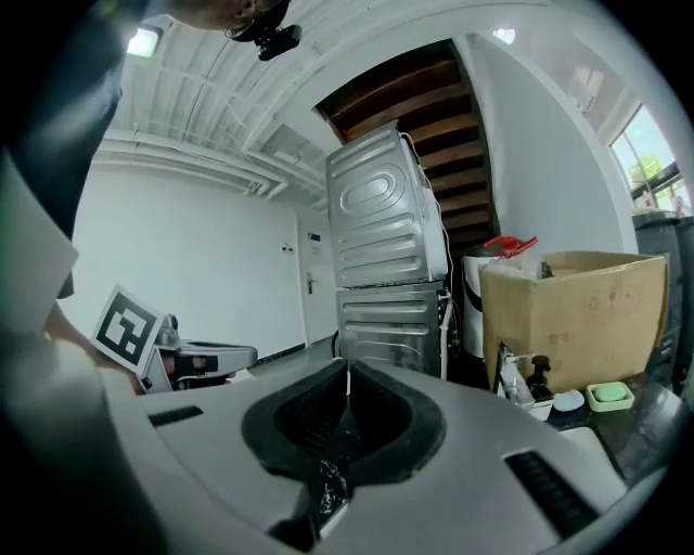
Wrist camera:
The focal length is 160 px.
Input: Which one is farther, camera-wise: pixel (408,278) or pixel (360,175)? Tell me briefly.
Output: Of pixel (408,278) and pixel (360,175), the more distant from the viewpoint is pixel (360,175).
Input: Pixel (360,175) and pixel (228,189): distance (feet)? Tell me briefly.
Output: Straight-line distance, pixel (360,175) to pixel (228,189): 6.4 feet.
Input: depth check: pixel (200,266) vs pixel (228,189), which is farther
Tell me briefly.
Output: Between pixel (200,266) and pixel (228,189), the one lying at greater depth is pixel (228,189).
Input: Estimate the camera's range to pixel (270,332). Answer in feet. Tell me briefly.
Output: The z-distance from the camera to pixel (270,332) is 6.5 feet.
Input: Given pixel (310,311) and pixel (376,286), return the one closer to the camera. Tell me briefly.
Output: Of the two, pixel (310,311) and pixel (376,286), the one nearest the camera is pixel (376,286).
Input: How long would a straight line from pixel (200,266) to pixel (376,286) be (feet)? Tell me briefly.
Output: Pixel (200,266) and pixel (376,286) sit about 6.1 feet from each other.
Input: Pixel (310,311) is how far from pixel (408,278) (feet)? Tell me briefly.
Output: The straight-line distance between pixel (408,278) and pixel (310,311) is 7.0 feet.
